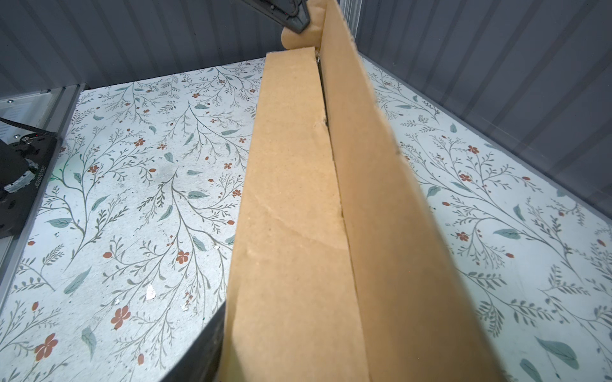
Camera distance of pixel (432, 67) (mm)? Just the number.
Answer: 489
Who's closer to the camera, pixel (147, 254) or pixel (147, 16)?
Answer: pixel (147, 254)
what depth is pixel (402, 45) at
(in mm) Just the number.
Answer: 543
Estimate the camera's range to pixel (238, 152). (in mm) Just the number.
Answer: 371
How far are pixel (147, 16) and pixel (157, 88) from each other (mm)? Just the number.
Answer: 154
